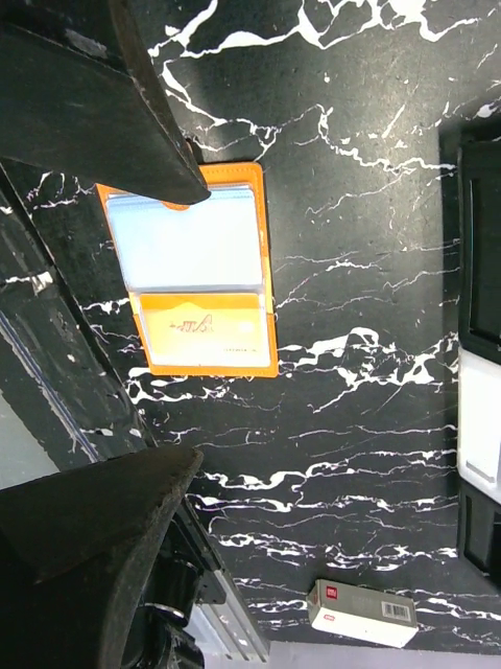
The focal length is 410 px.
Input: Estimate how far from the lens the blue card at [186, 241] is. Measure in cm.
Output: 25.7 cm
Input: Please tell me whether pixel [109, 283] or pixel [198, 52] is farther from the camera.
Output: pixel [109, 283]
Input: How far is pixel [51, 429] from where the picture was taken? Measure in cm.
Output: 40.0 cm
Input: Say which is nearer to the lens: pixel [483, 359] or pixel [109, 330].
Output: pixel [483, 359]
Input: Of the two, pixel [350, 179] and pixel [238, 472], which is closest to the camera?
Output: pixel [350, 179]
